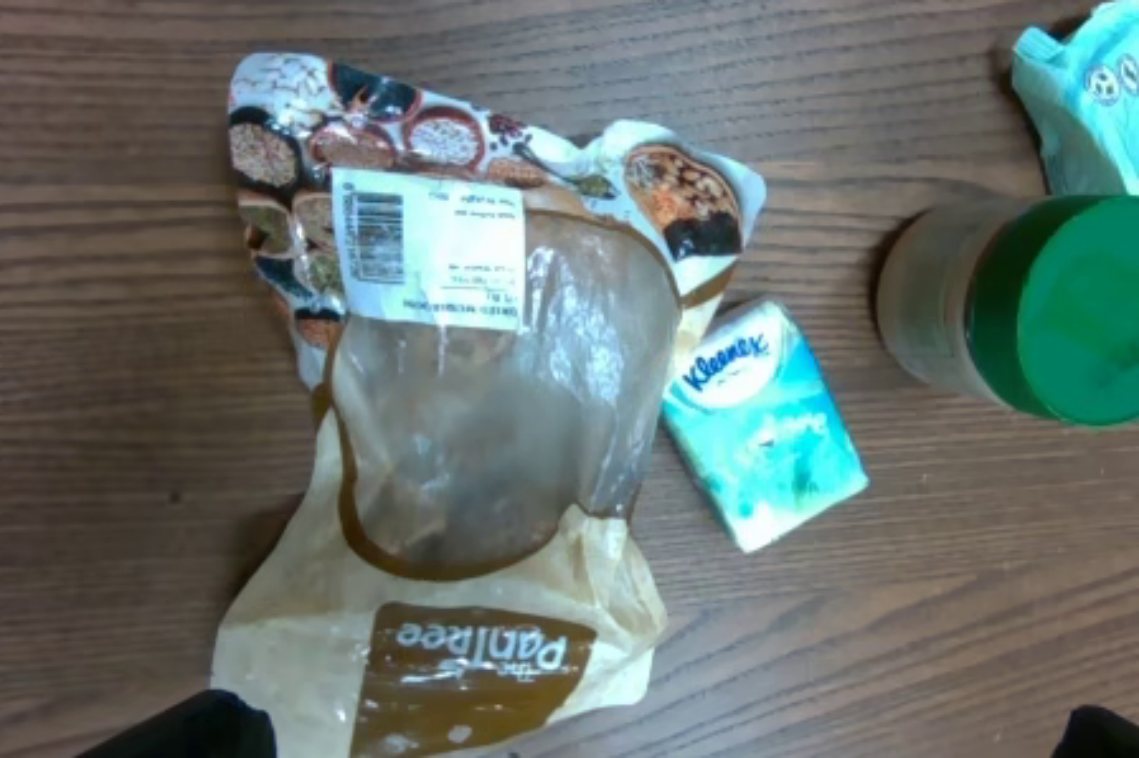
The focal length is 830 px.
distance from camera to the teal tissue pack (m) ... 0.28
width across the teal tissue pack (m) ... 0.05
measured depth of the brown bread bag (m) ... 0.25
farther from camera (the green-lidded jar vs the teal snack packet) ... teal snack packet
